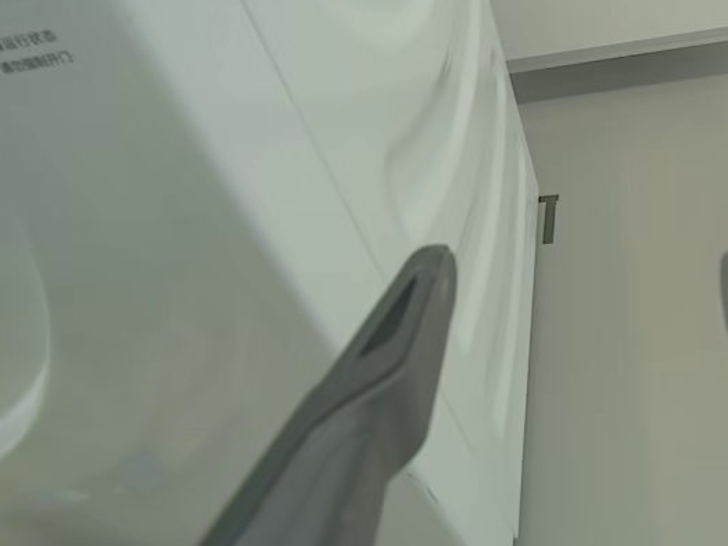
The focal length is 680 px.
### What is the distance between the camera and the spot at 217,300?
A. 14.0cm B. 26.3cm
B

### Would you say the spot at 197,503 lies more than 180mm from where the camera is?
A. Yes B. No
A

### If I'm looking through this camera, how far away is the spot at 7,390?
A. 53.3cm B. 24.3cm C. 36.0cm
C

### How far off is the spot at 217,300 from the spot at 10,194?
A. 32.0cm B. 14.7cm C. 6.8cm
C

